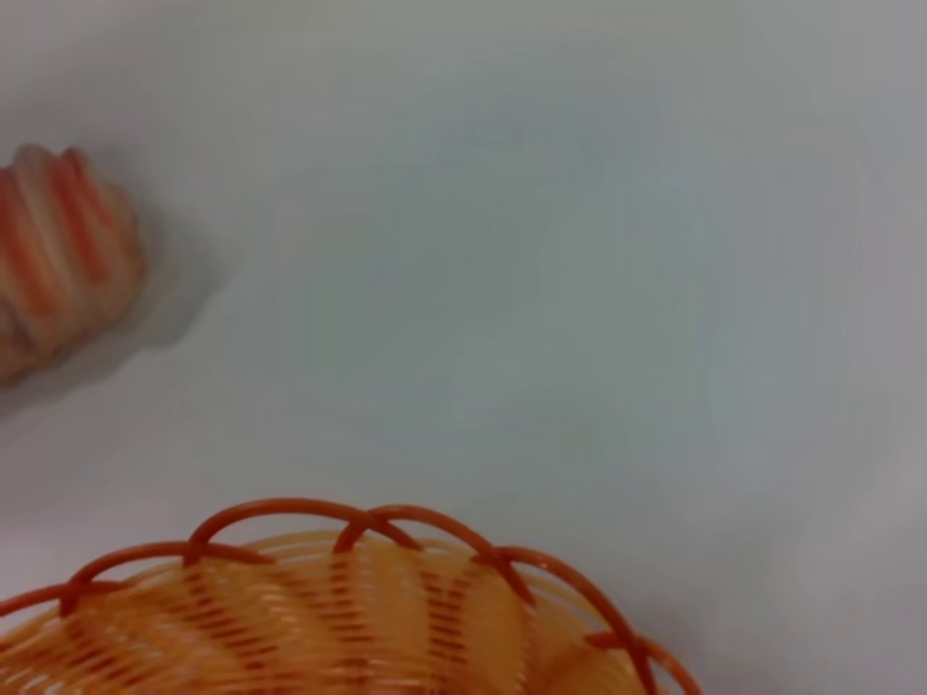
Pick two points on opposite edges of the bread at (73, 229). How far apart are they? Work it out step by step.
Actual size: about 6.1 cm
Edges: (73, 149), (73, 349)
Size in the image = 349 - 149 = 200 px
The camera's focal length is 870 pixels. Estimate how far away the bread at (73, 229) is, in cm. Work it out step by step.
Distance = focal length * actual size / size in the image = 870 * 6.1 / 200 = 26.5 cm
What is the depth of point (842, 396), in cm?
23.7
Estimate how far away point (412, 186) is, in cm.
28.4
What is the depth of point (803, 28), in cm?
29.5
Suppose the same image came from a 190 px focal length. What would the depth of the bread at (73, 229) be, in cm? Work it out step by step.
Distance = focal length * actual size / size in the image = 190 * 6.1 / 200 = 5.8 cm
